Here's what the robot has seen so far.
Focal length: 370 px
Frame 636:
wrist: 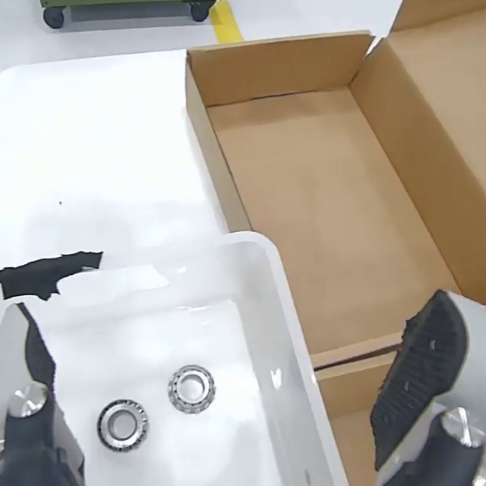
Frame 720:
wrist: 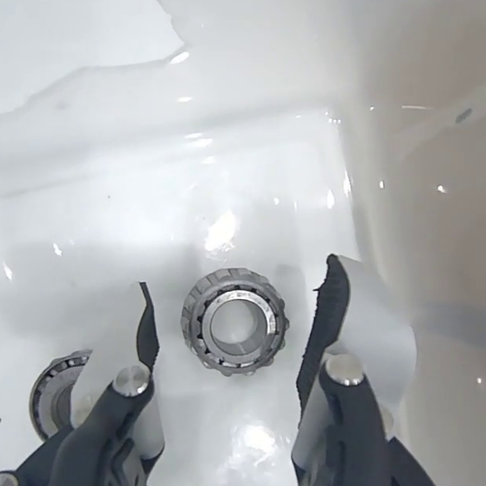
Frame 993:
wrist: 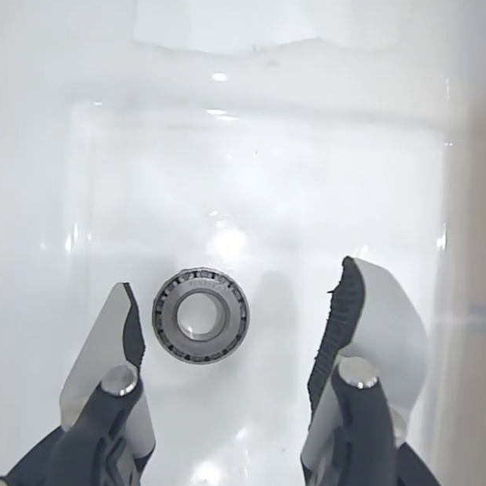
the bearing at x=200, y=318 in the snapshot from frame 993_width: 37mm
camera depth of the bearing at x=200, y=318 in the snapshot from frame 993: 154mm
